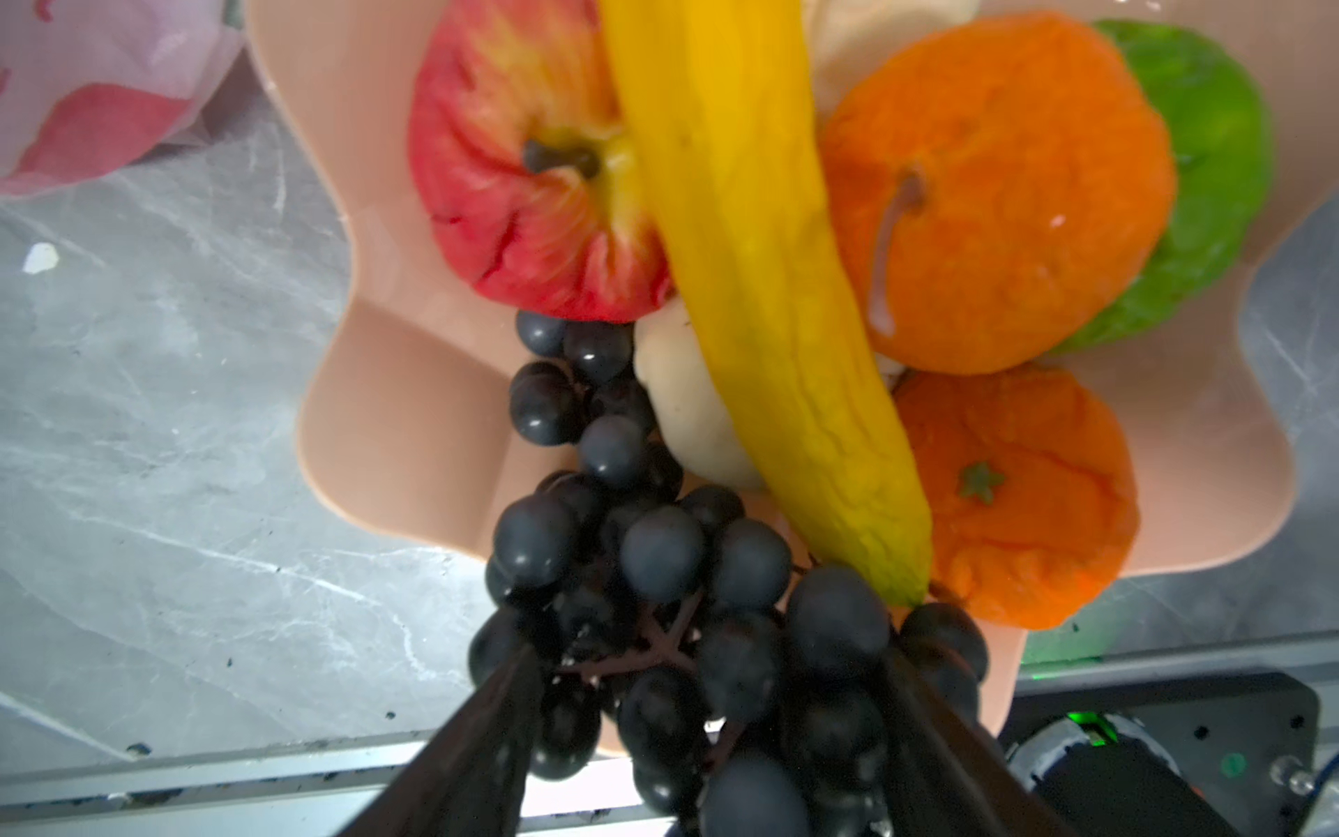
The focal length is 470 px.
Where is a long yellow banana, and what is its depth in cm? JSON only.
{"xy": [708, 62], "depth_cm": 5.9}
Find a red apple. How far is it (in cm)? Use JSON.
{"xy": [523, 164], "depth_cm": 8.3}
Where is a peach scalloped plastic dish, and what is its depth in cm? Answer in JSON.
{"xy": [411, 451], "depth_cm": 12.6}
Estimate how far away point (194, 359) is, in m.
0.171
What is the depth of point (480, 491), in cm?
13.7
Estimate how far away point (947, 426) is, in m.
0.116
